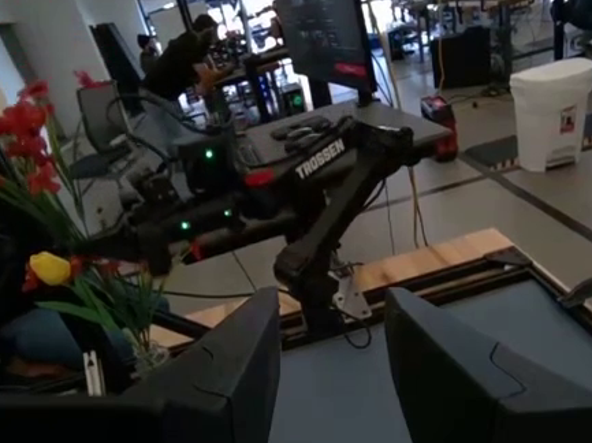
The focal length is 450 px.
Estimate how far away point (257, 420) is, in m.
0.078
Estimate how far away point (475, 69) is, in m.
4.838
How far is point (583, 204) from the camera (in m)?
2.480
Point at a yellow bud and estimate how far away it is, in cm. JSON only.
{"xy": [51, 268], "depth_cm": 53.1}
